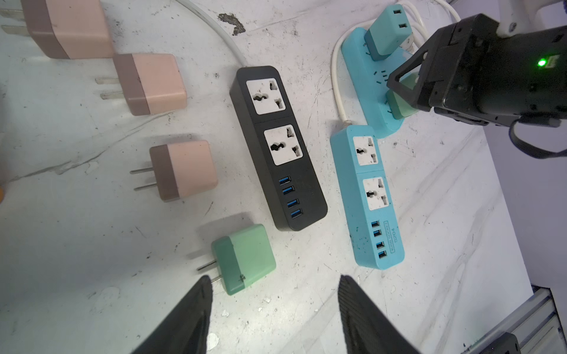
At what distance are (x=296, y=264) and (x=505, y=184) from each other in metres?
0.600

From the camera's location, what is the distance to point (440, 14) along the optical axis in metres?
0.496

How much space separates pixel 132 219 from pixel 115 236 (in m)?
0.016

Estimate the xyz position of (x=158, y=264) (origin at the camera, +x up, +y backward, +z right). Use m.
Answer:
(-0.069, -0.163, -0.098)

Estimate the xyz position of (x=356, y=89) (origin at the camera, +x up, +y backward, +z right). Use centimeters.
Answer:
(12.0, -30.3, 11.8)

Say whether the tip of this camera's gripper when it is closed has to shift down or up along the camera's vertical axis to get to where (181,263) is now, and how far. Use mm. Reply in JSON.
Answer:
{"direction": "down", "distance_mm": 20}

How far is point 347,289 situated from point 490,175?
555mm

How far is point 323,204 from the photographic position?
0.663 ft

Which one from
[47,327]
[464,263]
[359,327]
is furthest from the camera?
[464,263]

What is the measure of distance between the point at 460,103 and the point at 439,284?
25.5 centimetres

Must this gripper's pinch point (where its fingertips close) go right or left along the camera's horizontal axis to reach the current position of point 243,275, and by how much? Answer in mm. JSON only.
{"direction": "left", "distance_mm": 28}

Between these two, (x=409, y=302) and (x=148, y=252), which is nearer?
(x=148, y=252)

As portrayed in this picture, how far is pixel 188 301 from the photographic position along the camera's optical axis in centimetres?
7.6

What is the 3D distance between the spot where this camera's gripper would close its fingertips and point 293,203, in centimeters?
10.1

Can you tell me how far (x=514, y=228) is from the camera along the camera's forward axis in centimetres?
47.3

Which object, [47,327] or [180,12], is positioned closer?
[47,327]

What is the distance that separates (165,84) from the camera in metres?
0.168

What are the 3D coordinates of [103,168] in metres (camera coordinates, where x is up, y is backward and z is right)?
(0.004, -0.161, -0.141)

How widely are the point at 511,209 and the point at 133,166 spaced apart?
754 mm

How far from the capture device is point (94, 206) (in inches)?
6.06

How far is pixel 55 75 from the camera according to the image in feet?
0.526

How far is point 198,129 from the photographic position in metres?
0.198

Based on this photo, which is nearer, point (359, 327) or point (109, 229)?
point (359, 327)

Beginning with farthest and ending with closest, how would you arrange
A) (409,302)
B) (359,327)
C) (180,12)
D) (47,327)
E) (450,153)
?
(450,153)
(409,302)
(180,12)
(47,327)
(359,327)

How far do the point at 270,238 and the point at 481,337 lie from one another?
0.382 metres

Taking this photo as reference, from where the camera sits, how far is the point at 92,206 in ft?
0.504

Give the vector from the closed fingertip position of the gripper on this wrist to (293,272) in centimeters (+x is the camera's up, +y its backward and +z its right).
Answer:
(-4.5, -11.4, 1.7)
